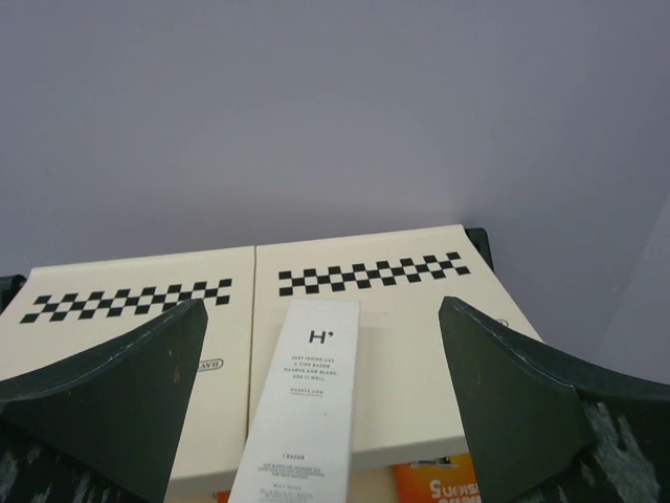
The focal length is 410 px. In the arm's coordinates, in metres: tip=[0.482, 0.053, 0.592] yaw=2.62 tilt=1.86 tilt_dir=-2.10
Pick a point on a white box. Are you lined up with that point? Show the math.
White box: at (296, 455)
Spot straight below the gripper: (332, 470)
Offset right in the picture ≈ -0.018 m
Offset up in the picture ≈ 0.008 m
Picture right, in the arm's axes = (cos(yaw), sin(yaw)) = (cos(2.62), sin(2.62)) = (-0.867, 0.498)
Picture up, in the arm's axes = (-sin(yaw), cos(yaw)) = (-0.498, -0.867)
Move = offset right × picture right + offset up × picture up = -0.018 × (-0.867, 0.498) + 0.008 × (-0.498, -0.867) = (0.012, -0.016) m
New position = tip + move = (0.482, 0.053) + (0.012, -0.016) = (0.494, 0.037) m
Length of the move = √(0.012² + (-0.016)²) = 0.02000 m
Lined up (within 0.02 m)? 0.02000 ≥ 0.02, so no
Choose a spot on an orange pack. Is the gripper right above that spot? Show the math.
Orange pack: at (445, 479)
Spot straight below the gripper: (332, 470)
Offset right in the picture ≈ 0.105 m
Offset up in the picture ≈ 0.106 m (measured parallel to the ground, though from here the point appears below the landing spot)
Picture right, in the arm's axes = (cos(yaw), sin(yaw)) = (cos(2.62), sin(2.62)) = (-0.867, 0.498)
Picture up, in the arm's axes = (-sin(yaw), cos(yaw)) = (-0.498, -0.867)
Move = offset right × picture right + offset up × picture up = 0.105 × (-0.867, 0.498) + 0.106 × (-0.498, -0.867) = (-0.144, -0.040) m
New position = tip + move = (0.482, 0.053) + (-0.144, -0.040) = (0.338, 0.013) m
Length of the move = √((-0.144)² + (-0.040)²) = 0.149 m
Lined up (within 0.02 m)? 0.149 ≥ 0.02, so no
